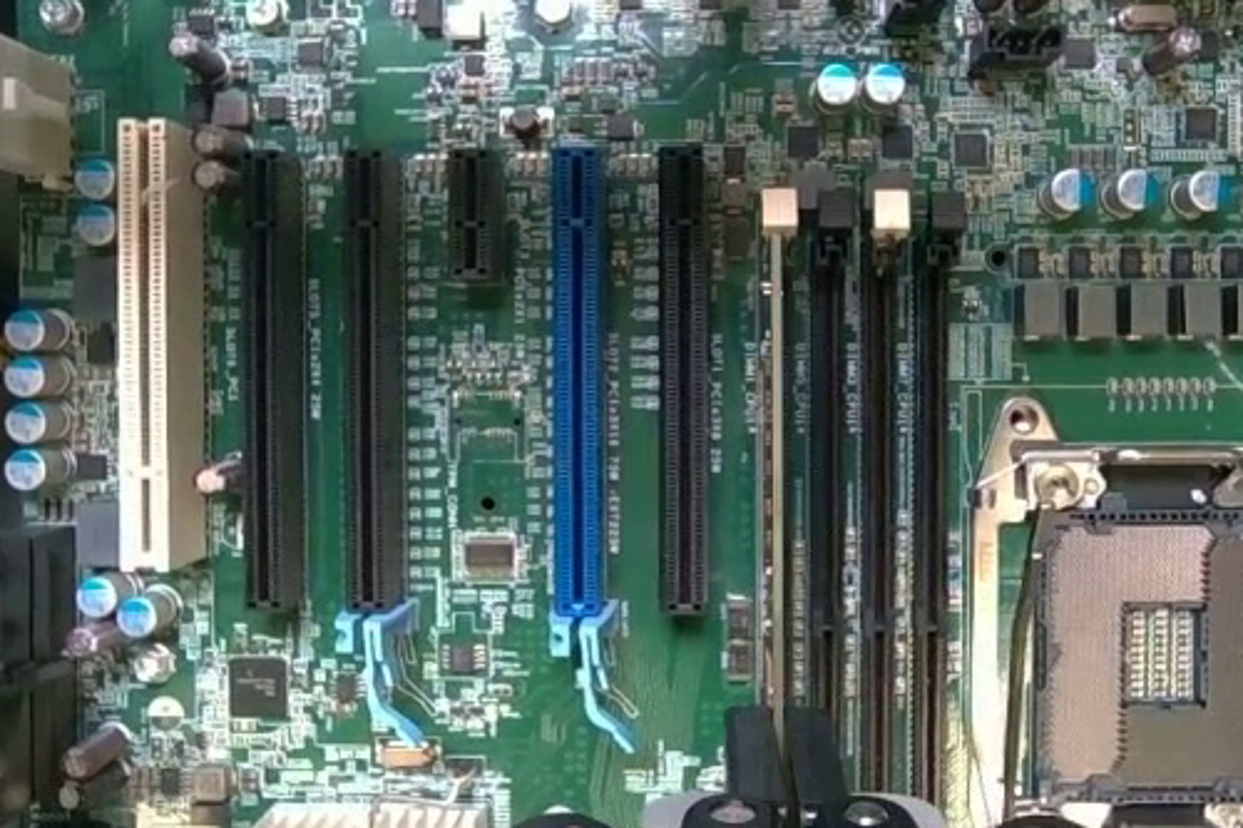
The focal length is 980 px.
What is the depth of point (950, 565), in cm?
19.6
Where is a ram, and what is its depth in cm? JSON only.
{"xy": [769, 483], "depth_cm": 19.4}
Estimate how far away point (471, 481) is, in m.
0.198
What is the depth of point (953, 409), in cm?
19.6
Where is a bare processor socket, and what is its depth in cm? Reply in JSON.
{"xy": [1157, 650], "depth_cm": 19.4}
